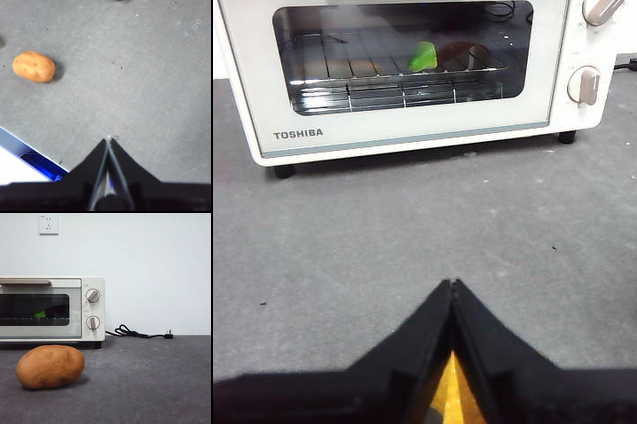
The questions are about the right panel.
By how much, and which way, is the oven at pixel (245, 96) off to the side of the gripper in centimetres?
left 17.1
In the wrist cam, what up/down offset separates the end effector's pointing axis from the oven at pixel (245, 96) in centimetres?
up 4.3
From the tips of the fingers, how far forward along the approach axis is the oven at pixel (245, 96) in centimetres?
24.1
